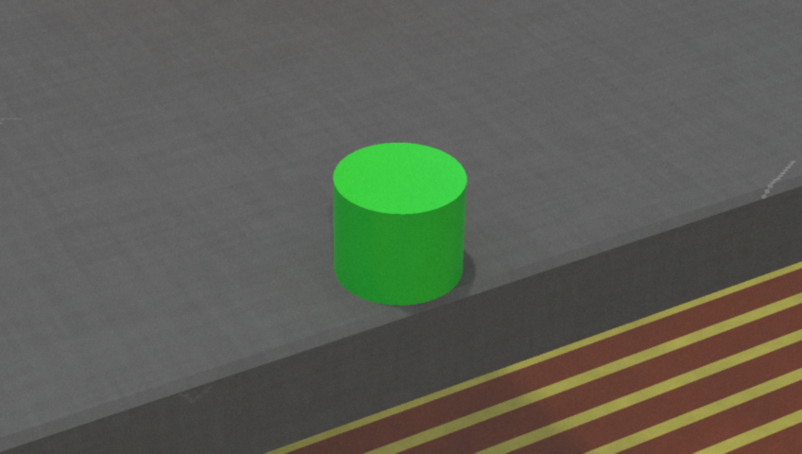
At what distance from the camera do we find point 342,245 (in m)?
0.38

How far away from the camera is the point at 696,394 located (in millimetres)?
1624

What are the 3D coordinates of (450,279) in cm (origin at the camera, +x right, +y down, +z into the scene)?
(1.2, 1.2, 38.2)

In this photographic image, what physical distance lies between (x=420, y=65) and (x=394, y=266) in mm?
118

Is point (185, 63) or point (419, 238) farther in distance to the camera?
point (185, 63)

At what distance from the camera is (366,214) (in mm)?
367

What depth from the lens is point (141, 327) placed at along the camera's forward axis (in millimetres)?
370

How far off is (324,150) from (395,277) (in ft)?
0.23

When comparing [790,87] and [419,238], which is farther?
[790,87]

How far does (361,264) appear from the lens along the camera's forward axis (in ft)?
1.23

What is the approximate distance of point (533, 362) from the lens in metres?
1.66

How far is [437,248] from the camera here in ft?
1.22

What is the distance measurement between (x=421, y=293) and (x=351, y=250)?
0.02 m

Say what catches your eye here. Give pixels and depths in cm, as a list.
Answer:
- cylinder (399, 223): 36.6 cm

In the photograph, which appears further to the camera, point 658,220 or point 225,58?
point 225,58

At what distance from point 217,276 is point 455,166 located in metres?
0.06

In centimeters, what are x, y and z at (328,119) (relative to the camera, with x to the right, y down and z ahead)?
(-2.0, -3.0, 44.9)

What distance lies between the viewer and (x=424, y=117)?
451 mm
